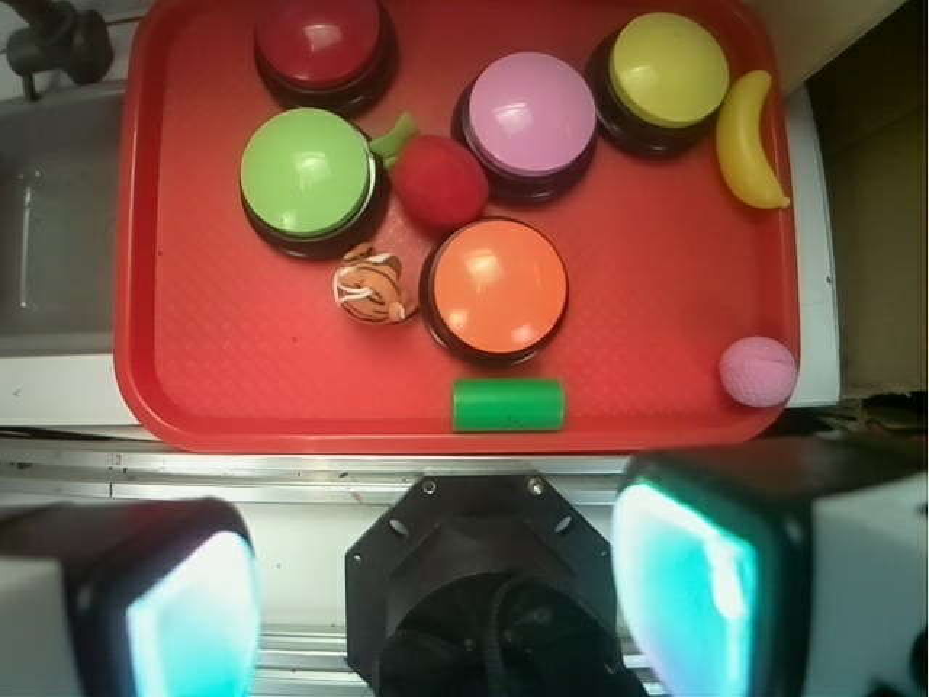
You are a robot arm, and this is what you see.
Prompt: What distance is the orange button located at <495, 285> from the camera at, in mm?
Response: The depth is 255 millimeters.

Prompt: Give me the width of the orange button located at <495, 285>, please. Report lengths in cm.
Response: 7.2 centimeters wide.

